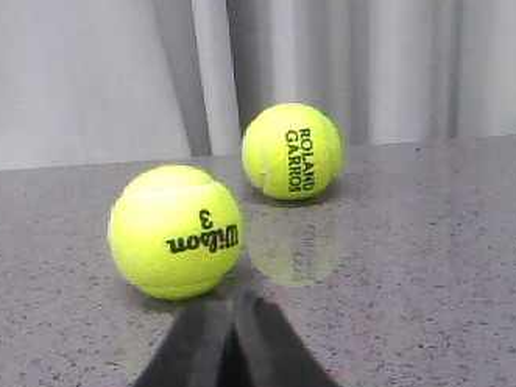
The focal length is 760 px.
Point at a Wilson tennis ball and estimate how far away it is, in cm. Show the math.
Location: (175, 222)
Opposite edges: (108, 232), (242, 232)
Span in pixels = 242 - 108 = 134 px
Actual span ≈ 6.6 cm
Depth = focal length · actual span / span in pixels = 760 · 6.6 / 134 = 37.4 cm
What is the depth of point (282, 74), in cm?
65.6
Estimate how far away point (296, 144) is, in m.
0.50
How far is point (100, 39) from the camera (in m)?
0.64
